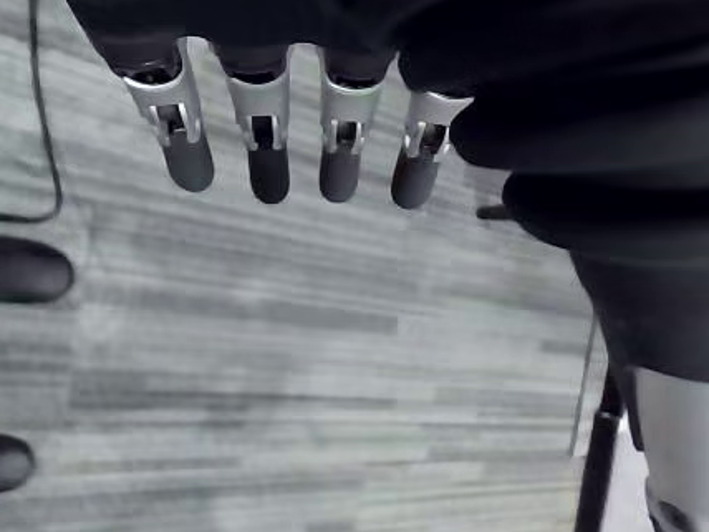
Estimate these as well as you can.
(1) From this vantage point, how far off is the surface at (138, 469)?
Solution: 61.5 centimeters.
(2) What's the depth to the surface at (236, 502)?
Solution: 69.0 centimeters.
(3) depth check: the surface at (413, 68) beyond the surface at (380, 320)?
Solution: No.
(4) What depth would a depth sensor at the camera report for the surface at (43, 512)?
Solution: 55.8 centimeters.
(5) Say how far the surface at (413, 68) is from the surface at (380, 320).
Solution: 73.3 centimeters.
